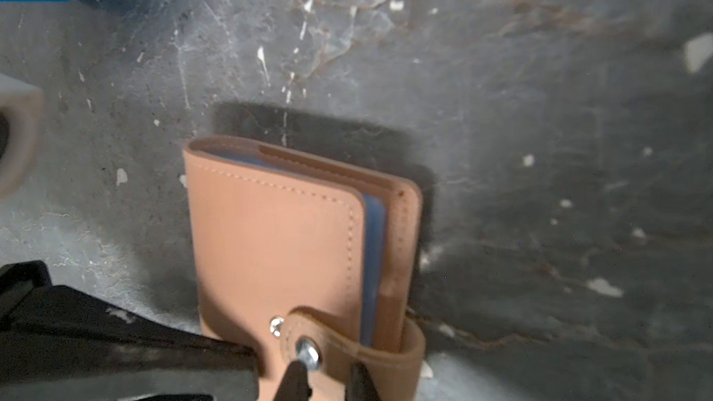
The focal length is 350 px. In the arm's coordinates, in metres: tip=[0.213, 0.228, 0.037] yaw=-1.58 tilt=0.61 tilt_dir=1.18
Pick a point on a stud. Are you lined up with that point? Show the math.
Stud: at (276, 326)
Going straight down, the gripper lands at: (330, 369)
Gap right in the image: about -0.022 m
Gap up in the image: about 0.003 m
Image right, in the arm's axes = (cos(yaw), sin(yaw)) = (cos(-1.58), sin(-1.58)) = (-0.009, -1.000)
Image up, in the arm's axes = (-sin(yaw), cos(yaw)) = (1.000, -0.009)
Move = gap right * image right + gap up * image up = -0.022 * (-0.009, -1.000) + 0.003 * (1.000, -0.009) = (0.003, 0.022) m
Goal = tip + move = (0.213, 0.228) + (0.003, 0.022) = (0.216, 0.250) m
Length of the move = sqrt(0.003^2 + 0.022^2) = 0.022 m
Lined up (within 0.02 m)? 0.022 >= 0.02, so no
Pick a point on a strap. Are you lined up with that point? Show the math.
Strap: at (383, 358)
Going straight down, the gripper lands at: (330, 369)
Gap right in the image: about 0.014 m
Gap up in the image: about 0.007 m
Image right, in the arm's axes = (cos(yaw), sin(yaw)) = (cos(-1.58), sin(-1.58)) = (-0.009, -1.000)
Image up, in the arm's axes = (-sin(yaw), cos(yaw)) = (1.000, -0.009)
Move = gap right * image right + gap up * image up = 0.014 * (-0.009, -1.000) + 0.007 * (1.000, -0.009) = (0.007, -0.014) m
Goal = tip + move = (0.213, 0.228) + (0.007, -0.014) = (0.220, 0.214) m
Length of the move = sqrt(0.007^2 + (-0.014)^2) = 0.016 m
Lined up (within 0.02 m)? 0.016 < 0.02, so yes
